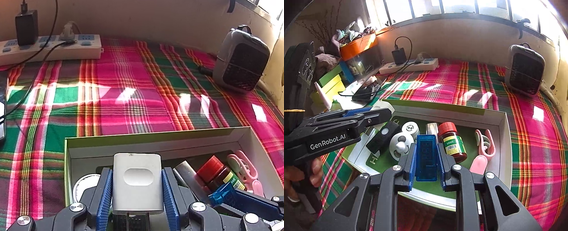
**Question:** how far away is the white charger located at (137, 185) from the camera in this shot
Answer in centimetres. Digits only.
**Answer:** 10.6

**Question:** Find the real distance, not the image one, between the white charger located at (137, 185) and the spot at (230, 86). Answer in centimetres. Digits only.
**Answer:** 33.7

**Question:** Report the depth value at the spot at (138, 31). Answer in centimetres. Digits only.
**Answer:** 43.2

**Question:** Given 70 centimetres, is the spot at (165, 12) nearer the camera than that?
**Answer:** Yes.

**Question:** In this photo, does the spot at (131, 3) lie less than 82 centimetres from the point the shot was taken from?
**Answer:** Yes.

